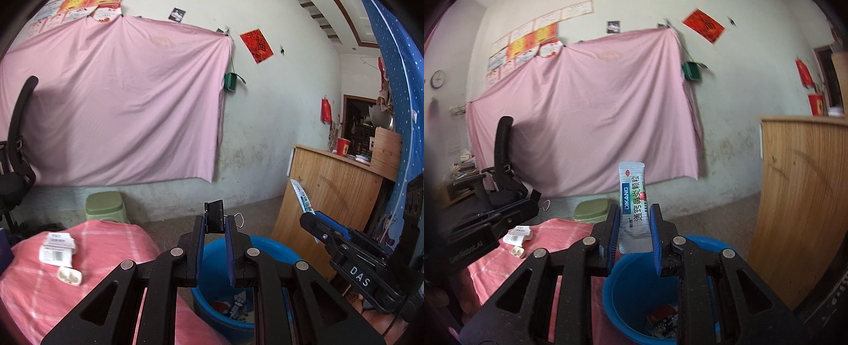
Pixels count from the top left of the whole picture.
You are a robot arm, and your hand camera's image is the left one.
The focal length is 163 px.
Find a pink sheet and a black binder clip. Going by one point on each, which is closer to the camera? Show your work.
Pink sheet: pixel (114, 106), depth ≈ 72.0 cm
Black binder clip: pixel (214, 216), depth ≈ 12.2 cm
Depths: 12.2 < 72.0
Closer: black binder clip
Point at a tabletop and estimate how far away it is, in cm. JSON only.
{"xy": [106, 252], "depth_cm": 22.1}
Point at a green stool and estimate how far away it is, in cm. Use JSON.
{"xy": [104, 205], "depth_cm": 70.0}
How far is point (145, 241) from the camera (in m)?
0.29
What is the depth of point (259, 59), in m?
1.10
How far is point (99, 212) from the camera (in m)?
0.66
